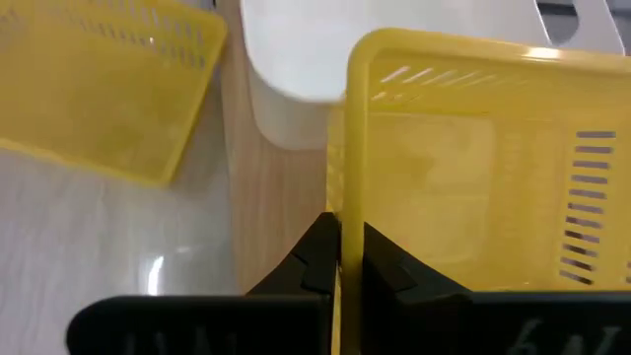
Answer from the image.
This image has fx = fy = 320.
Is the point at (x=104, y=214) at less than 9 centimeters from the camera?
No.
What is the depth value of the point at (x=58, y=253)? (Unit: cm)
That's 19.9 centimeters.
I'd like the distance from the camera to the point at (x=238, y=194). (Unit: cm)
19.0 centimeters, roughly.
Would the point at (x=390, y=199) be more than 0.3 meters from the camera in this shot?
No.
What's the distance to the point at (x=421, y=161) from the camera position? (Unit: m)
Looks like 0.164 meters.
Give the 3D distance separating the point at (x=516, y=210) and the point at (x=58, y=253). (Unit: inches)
Approximately 10.9 inches.
